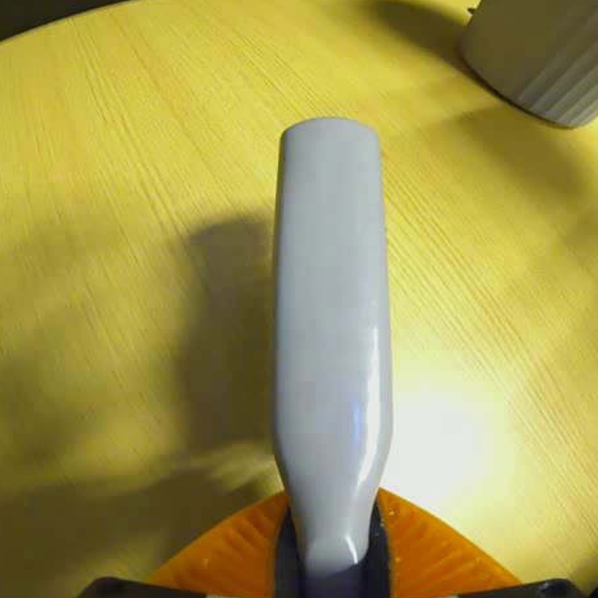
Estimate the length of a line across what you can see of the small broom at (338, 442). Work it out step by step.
Real span ≈ 3.1 cm
Endpoints: (276, 442), (391, 442)
Span in the image = 391 - 276 = 115 px
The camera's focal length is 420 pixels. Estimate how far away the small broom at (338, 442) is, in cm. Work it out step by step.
Distance = focal length * real span / span in the image = 420 * 3.1 / 115 = 11.3 cm
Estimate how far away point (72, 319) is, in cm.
16.6
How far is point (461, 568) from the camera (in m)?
0.079
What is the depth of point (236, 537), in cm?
9.9
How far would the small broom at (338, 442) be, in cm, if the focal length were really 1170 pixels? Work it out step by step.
Distance = focal length * real span / span in the image = 1170 * 3.1 / 115 = 31.5 cm
